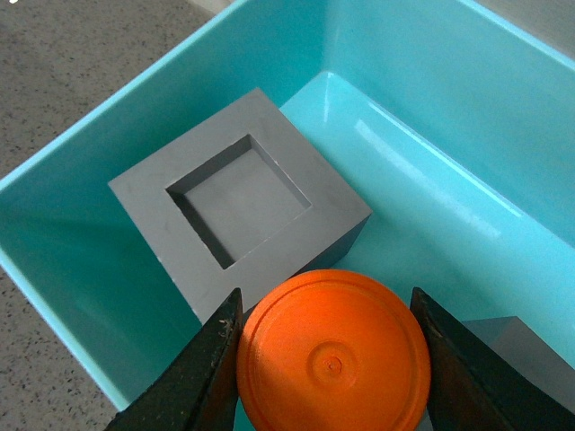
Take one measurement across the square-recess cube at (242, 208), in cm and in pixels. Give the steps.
Physical size ≈ 8.9 cm
Edges: (161, 261), (322, 157)
Size in pixels = √((322 - 161)² + (261 - 157)²) = 192 px
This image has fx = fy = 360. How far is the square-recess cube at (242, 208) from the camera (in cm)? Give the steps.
Depth = focal length × physical size / size in pixels = 360 × 8.9 / 192 = 16.7 cm
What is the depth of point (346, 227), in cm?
16.1
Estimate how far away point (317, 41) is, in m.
0.258
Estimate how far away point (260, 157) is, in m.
0.188
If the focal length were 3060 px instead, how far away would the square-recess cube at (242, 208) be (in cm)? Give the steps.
Depth = focal length × physical size / size in pixels = 3060 × 8.9 / 192 = 141.8 cm
